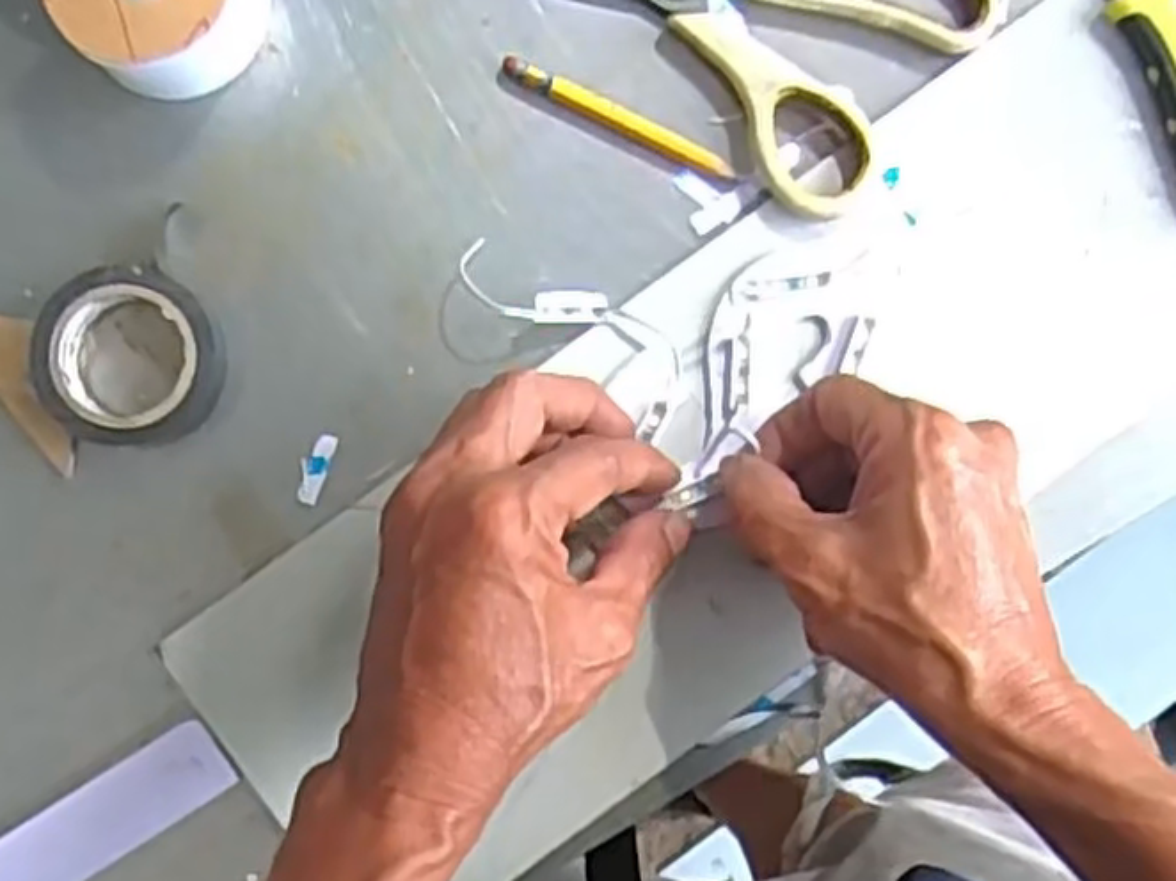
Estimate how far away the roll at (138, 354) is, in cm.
42.3
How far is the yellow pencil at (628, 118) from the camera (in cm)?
43.2
